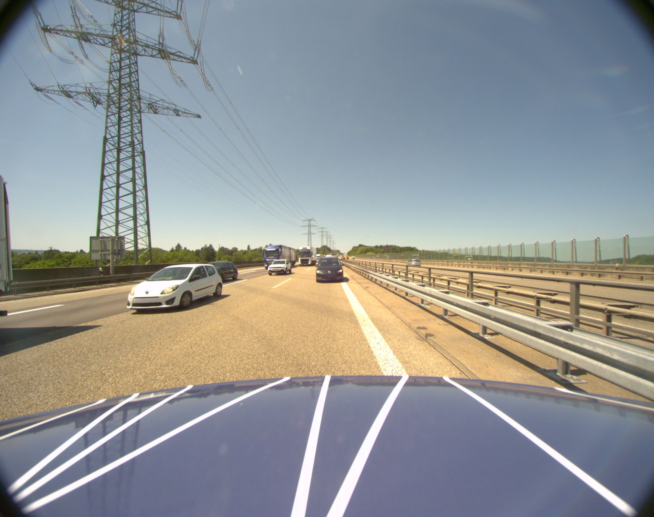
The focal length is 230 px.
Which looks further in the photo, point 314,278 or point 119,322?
point 314,278

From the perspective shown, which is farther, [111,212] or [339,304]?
[111,212]

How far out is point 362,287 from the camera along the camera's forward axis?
12.1 m

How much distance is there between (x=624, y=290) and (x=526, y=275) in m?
12.3

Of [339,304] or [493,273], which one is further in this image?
[493,273]

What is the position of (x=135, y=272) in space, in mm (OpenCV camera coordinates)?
(-16359, 994, 19527)

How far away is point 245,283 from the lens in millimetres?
17017

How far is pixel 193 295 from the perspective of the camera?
26.1 feet

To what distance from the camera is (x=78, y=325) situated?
650 centimetres

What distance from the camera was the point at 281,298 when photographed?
9612mm

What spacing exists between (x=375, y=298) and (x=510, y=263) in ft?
103

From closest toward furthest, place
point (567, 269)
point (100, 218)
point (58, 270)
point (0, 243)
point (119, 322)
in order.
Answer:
1. point (0, 243)
2. point (119, 322)
3. point (58, 270)
4. point (567, 269)
5. point (100, 218)

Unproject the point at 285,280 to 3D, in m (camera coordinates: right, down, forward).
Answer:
(-3.30, 1.50, 17.75)

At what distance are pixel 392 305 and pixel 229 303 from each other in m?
6.19

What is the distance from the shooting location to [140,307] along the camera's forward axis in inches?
267

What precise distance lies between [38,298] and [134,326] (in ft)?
35.8

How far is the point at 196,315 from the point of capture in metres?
7.23

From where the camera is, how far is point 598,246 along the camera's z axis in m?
20.7

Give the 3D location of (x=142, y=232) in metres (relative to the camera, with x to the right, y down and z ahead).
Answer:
(-39.98, -6.15, 49.42)

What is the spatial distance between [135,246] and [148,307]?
4924 cm

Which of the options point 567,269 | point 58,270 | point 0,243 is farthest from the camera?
point 567,269

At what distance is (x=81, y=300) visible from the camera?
10979 millimetres

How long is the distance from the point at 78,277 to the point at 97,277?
1.23 meters
